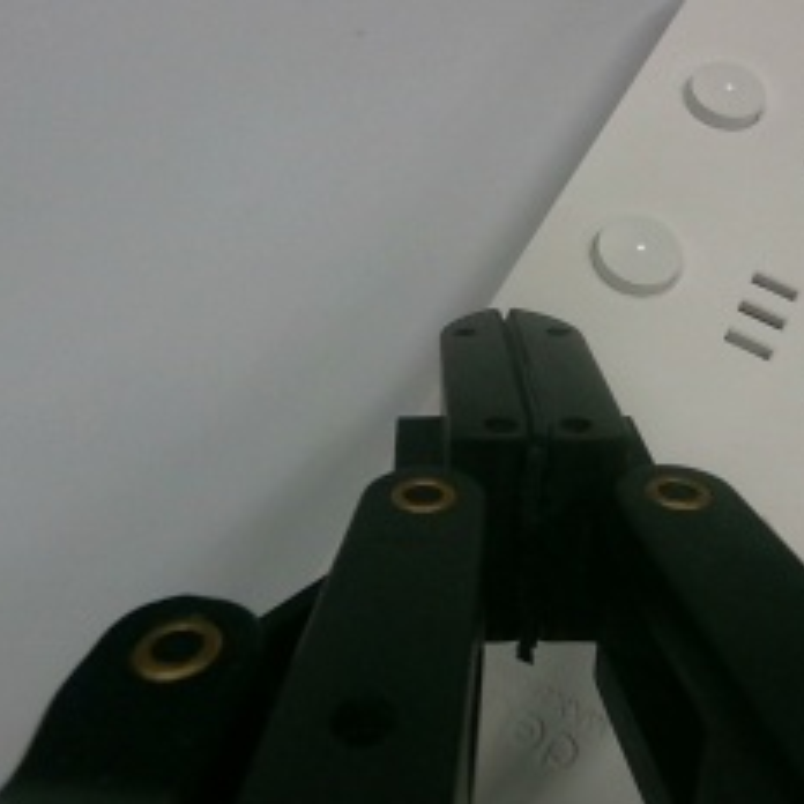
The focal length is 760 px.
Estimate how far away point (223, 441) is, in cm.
14.0
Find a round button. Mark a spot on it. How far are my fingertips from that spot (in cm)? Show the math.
Where the fingertips would meet: pixel (521, 429), depth ≈ 11.2 cm
Round button: pixel (726, 91), depth ≈ 13.8 cm
Ahead = object depth - fingertip depth = 13.8 - 11.2 = 2.6 cm
Right of the fingertips ≈ 4.0 cm
Down from the fingertips ≈ -6.2 cm
Straight-line distance = √(ahead² + right² + down²) = √(2.6² + 4.0² + (-6.2)²) = 7.8 cm
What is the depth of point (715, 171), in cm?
13.3
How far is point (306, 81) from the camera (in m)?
0.18
